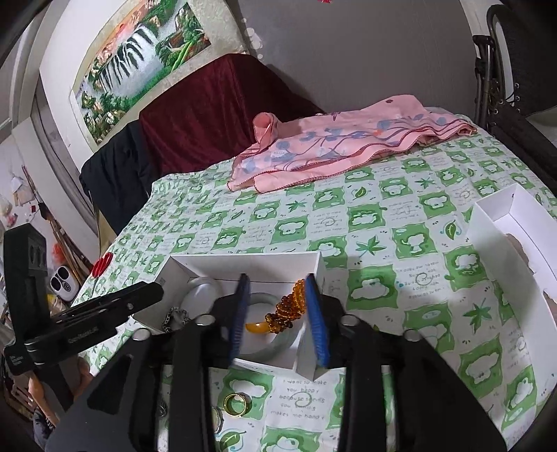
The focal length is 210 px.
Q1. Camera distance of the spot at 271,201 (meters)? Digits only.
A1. 0.331

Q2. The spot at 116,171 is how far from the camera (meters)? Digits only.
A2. 0.756

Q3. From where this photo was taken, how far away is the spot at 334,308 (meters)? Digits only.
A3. 0.090

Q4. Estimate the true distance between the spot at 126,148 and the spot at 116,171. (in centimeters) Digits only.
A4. 12.7

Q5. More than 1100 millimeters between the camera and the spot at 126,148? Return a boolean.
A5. false

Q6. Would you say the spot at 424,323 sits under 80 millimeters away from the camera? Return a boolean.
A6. false

